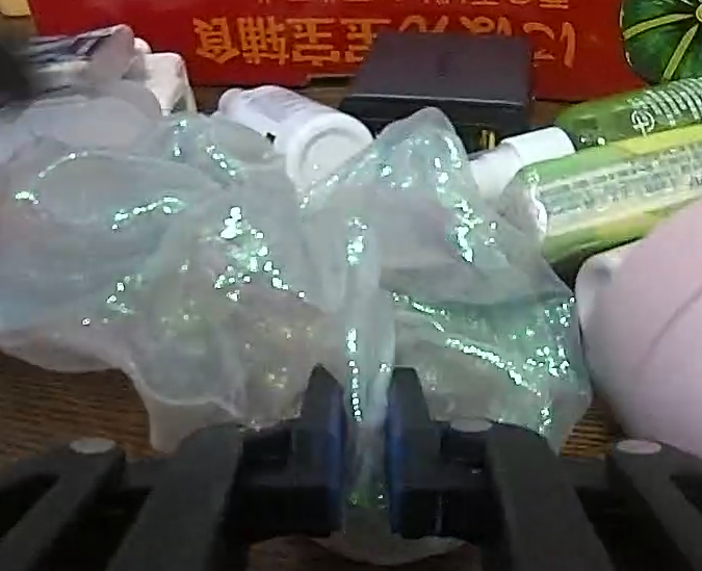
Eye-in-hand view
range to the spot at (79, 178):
15.2 cm
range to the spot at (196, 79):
32.3 cm
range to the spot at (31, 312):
14.3 cm
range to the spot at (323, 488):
9.1 cm
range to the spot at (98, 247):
14.4 cm
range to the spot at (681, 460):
8.5 cm
